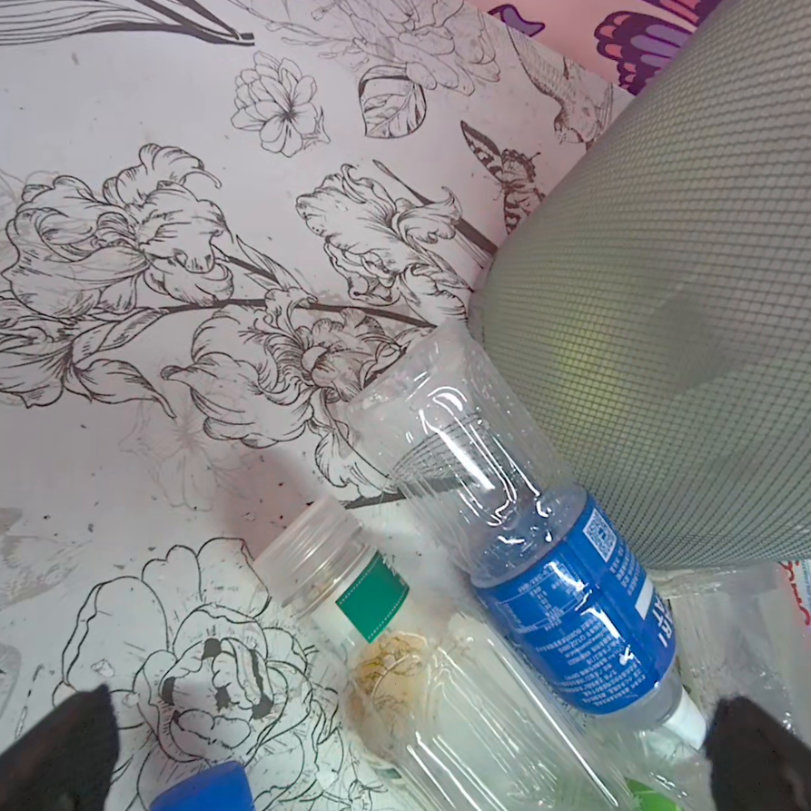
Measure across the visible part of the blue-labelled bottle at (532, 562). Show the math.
True span ≈ 6.3 cm
Edges: (481, 602), (601, 510)
Span in the image = √((601 − 481)² + (602 − 510)²) = 151 px
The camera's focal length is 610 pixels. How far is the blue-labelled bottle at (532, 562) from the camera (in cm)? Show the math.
Depth = focal length × true span ÷ span in the image = 610 × 6.3 ÷ 151 = 25.5 cm
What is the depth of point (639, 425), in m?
0.251
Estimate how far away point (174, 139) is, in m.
0.302
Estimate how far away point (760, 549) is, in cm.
27.0
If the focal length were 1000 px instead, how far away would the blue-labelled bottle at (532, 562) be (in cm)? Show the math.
Depth = focal length × true span ÷ span in the image = 1000 × 6.3 ÷ 151 = 41.7 cm
